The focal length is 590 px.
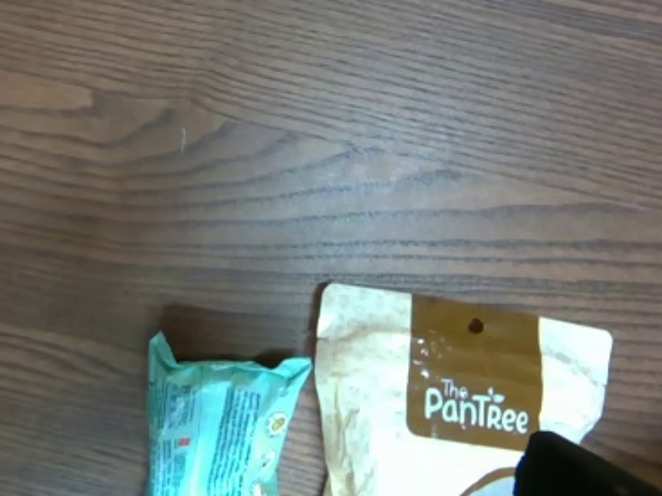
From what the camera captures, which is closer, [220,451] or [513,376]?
[220,451]

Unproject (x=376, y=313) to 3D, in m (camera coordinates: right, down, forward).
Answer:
(0.021, 0.032, 0.292)

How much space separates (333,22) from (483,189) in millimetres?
112

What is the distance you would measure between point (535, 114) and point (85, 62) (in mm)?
226

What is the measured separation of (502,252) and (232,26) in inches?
6.97

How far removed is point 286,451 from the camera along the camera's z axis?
0.298m

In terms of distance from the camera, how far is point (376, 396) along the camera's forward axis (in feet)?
0.910

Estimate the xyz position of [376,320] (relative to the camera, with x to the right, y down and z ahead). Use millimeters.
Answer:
(21, 35, 290)

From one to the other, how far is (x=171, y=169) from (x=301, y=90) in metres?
0.075

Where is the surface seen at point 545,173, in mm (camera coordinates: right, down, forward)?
(107, -38, 316)

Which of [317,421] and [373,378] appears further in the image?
[317,421]

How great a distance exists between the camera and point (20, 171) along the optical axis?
0.878 ft

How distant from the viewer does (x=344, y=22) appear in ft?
0.961

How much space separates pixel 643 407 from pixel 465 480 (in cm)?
11.5

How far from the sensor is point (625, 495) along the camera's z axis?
78 mm

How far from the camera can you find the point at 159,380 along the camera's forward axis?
25.8 centimetres

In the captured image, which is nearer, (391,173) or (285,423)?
(285,423)

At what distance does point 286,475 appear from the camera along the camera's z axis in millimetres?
298

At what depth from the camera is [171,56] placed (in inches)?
10.95

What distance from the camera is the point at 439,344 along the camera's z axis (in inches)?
11.43

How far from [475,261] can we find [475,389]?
0.064m
